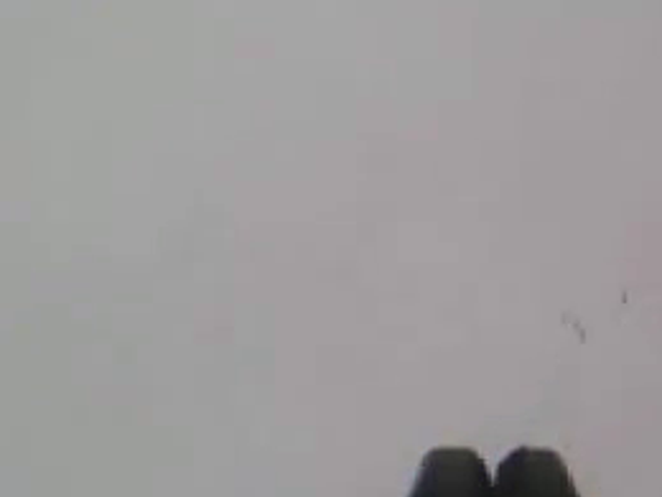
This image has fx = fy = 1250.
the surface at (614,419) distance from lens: 30.4 cm
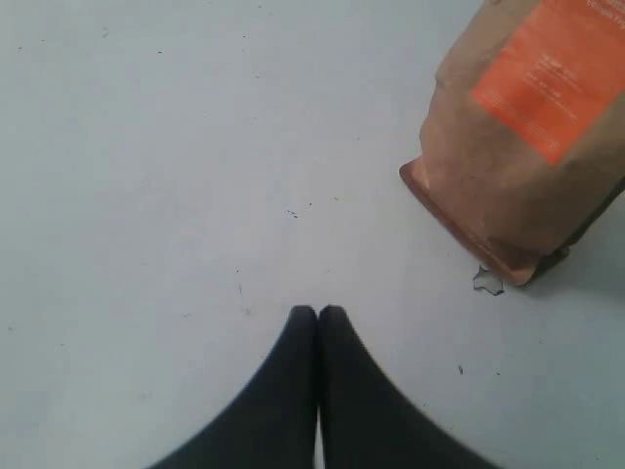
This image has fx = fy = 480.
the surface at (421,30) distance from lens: 51.2 cm
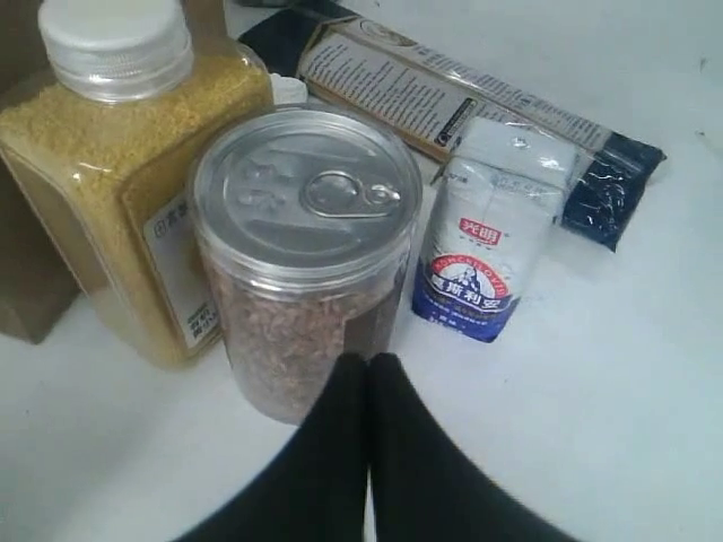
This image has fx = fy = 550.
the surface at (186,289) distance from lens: 22.6 cm
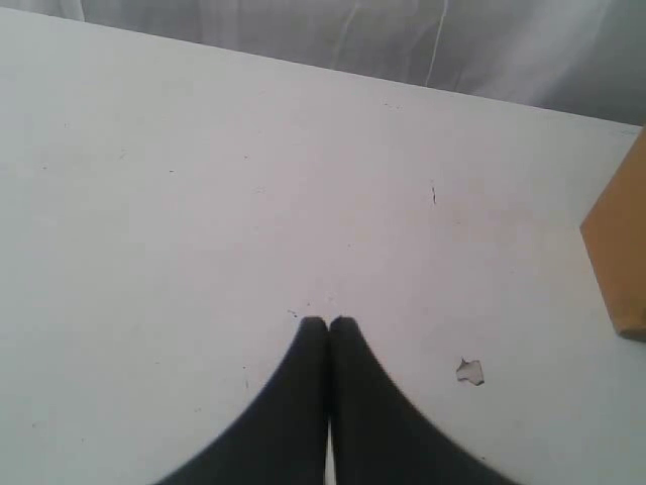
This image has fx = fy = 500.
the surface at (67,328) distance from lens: 34.6 cm
